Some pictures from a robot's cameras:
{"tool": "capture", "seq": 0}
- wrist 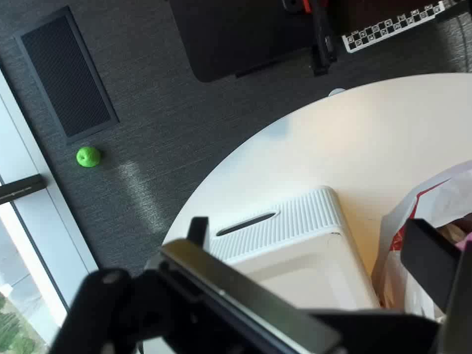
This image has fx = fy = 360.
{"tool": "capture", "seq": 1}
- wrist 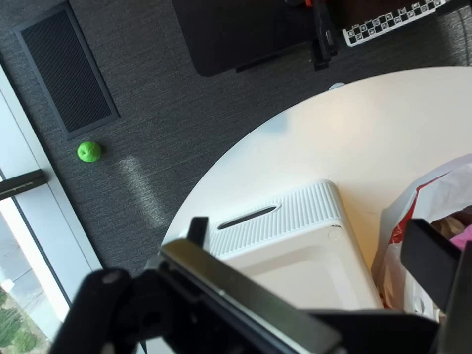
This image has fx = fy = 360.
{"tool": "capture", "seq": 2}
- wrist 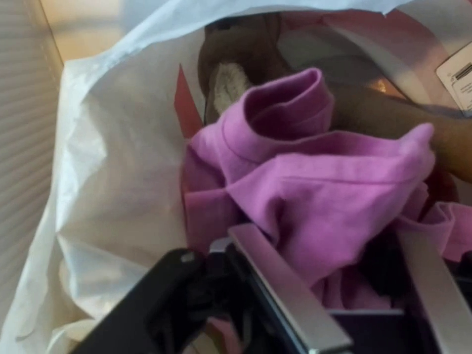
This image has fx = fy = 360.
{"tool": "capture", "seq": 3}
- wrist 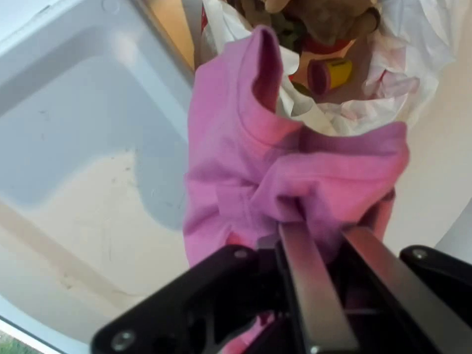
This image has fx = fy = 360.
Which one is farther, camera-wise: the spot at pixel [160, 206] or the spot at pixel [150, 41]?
the spot at pixel [160, 206]
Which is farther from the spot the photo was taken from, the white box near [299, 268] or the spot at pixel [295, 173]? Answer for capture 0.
the spot at pixel [295, 173]
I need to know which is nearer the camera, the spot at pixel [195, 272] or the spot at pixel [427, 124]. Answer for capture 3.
the spot at pixel [195, 272]
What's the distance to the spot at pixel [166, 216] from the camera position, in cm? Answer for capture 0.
150.4 cm
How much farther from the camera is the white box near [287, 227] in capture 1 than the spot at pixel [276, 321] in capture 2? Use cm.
39.9 cm
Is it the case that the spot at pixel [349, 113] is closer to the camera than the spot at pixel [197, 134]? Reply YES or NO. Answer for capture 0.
YES
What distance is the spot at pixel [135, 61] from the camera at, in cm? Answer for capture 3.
33.5 cm
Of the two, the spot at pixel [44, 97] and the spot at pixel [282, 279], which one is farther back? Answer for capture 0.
the spot at pixel [44, 97]
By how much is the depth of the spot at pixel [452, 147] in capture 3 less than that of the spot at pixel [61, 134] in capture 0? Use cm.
90.6 cm
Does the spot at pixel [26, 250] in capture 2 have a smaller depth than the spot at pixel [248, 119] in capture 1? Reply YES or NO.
YES
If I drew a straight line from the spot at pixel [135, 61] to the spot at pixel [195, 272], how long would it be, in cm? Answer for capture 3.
27.8 cm
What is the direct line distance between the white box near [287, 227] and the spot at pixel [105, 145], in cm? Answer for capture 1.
118.8 cm
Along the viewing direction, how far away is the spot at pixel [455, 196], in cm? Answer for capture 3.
64.7 cm
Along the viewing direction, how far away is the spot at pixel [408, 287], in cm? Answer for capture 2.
10.3 cm
